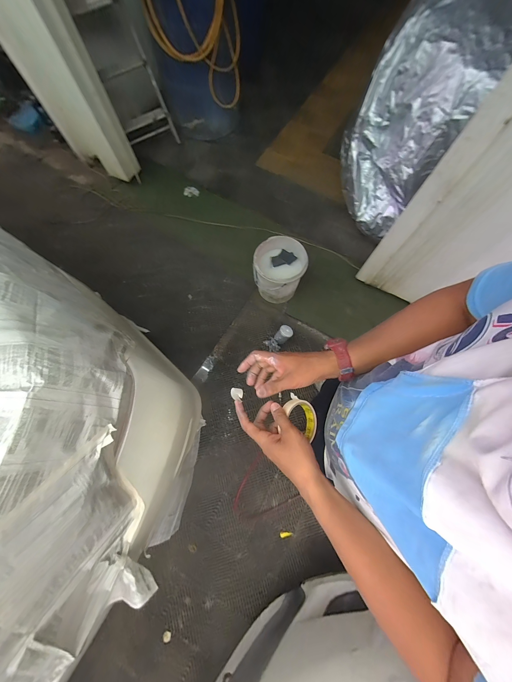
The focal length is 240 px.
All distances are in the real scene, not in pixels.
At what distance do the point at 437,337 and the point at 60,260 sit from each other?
195.9 centimetres

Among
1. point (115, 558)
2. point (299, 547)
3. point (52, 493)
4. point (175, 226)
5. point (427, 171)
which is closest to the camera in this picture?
point (52, 493)

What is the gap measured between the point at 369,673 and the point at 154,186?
8.282 feet

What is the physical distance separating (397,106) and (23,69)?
1.921m

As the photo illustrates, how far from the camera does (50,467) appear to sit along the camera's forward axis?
416mm

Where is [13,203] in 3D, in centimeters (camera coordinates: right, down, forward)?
(-150.7, -85.1, 150.4)

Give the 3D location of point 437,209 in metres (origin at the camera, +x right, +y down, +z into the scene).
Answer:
(0.706, -0.513, 0.943)

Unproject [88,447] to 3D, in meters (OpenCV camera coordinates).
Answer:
(-0.327, 0.208, 0.471)

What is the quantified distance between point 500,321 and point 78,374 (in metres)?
0.623

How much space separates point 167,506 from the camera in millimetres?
972

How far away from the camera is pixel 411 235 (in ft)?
3.629

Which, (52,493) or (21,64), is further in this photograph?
(21,64)

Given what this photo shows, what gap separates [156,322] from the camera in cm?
155.4

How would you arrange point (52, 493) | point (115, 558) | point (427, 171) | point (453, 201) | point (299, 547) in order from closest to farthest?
point (52, 493)
point (115, 558)
point (453, 201)
point (427, 171)
point (299, 547)

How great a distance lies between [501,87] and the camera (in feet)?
2.127

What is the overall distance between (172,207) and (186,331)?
993 millimetres

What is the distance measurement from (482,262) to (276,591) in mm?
1789

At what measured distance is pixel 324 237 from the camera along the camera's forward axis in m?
1.717

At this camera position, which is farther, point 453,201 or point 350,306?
point 350,306

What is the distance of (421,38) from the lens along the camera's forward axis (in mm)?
881

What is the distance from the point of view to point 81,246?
159.9 centimetres

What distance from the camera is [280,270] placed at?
1394mm

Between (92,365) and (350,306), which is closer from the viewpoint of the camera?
(92,365)
